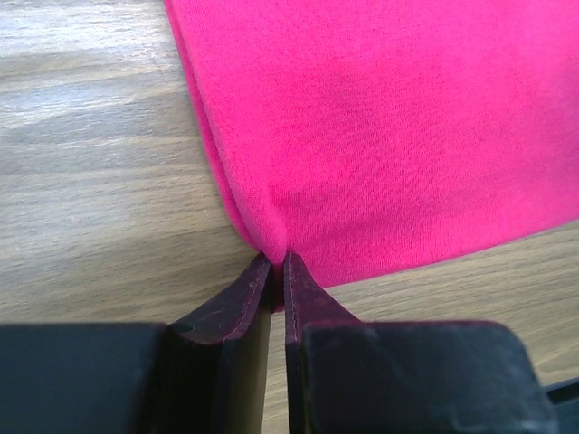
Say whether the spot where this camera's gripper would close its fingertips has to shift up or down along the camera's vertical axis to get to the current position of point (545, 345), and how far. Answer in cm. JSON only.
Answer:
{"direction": "down", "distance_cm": 5.9}

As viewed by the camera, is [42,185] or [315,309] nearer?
[315,309]

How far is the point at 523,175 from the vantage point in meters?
0.161

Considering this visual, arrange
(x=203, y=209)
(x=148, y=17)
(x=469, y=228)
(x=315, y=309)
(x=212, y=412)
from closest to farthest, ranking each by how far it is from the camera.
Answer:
(x=212, y=412)
(x=315, y=309)
(x=148, y=17)
(x=203, y=209)
(x=469, y=228)

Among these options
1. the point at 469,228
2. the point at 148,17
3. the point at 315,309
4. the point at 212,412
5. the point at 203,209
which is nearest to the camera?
the point at 212,412

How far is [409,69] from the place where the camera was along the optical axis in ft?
0.446

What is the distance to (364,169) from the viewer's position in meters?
0.143

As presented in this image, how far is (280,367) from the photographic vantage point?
0.170 m

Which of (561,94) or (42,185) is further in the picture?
(561,94)

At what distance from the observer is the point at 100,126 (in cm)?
12.0

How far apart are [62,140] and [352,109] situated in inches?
4.07

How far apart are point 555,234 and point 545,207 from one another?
0.028m

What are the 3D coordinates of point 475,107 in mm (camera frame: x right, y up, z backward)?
(77, 48, -147)

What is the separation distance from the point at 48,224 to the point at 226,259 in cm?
6.5

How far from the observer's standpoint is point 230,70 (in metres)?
0.121

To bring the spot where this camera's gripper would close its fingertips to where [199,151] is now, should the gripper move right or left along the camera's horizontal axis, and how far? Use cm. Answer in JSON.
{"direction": "left", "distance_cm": 2.8}

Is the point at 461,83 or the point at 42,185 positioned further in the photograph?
the point at 461,83

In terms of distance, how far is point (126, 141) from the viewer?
12.3 centimetres

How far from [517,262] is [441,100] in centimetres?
10.1

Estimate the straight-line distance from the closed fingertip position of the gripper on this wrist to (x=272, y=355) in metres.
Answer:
0.050

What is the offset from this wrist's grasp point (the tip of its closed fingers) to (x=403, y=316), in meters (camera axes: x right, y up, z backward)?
(0.062, -0.032, -0.029)

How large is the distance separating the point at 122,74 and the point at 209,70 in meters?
0.029

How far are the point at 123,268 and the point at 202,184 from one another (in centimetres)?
4.5

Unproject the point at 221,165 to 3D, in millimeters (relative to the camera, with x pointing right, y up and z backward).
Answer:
(-26, 21, -131)

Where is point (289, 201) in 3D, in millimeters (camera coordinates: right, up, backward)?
(-1, 8, -140)

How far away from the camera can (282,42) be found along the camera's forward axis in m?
0.123

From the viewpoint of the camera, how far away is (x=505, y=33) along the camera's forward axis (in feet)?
0.463
